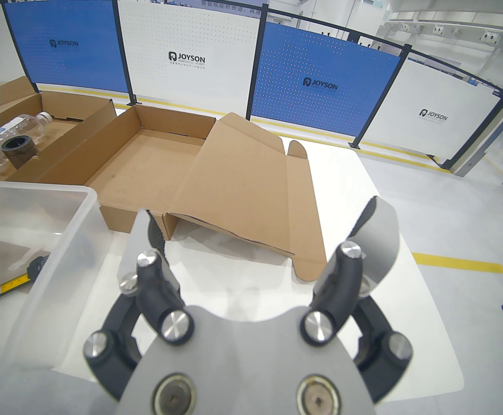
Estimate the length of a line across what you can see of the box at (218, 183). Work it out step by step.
Physical span: about 47.9 cm
Endpoints: (74, 145), (317, 209)
Apparent span = sqrt((317 - 74)^2 + (209 - 145)^2) = 251 px
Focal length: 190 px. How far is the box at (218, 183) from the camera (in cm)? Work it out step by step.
Distance from the camera = focal length * physical span / apparent span = 190 * 47.9 / 251 = 36.3 cm
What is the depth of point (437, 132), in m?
2.167
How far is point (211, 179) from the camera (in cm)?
32.6
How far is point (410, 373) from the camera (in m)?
0.218
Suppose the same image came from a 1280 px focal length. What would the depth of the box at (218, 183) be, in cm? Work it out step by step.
Distance from the camera = focal length * physical span / apparent span = 1280 * 47.9 / 251 = 244.3 cm
